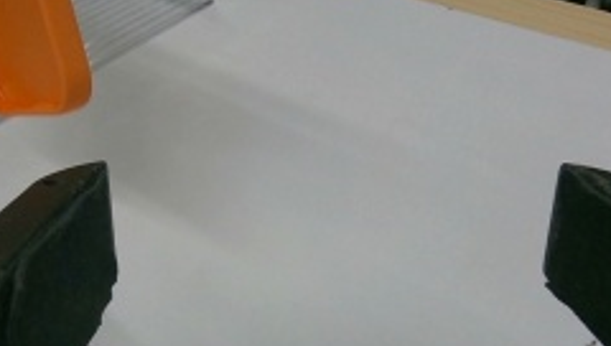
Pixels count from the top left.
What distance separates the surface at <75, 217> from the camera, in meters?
0.078
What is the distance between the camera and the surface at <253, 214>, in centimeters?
26.5
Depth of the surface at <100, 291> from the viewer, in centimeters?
8.6
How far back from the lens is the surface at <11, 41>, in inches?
8.3
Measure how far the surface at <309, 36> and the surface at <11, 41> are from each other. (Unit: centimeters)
21.1
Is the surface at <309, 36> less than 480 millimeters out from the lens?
yes
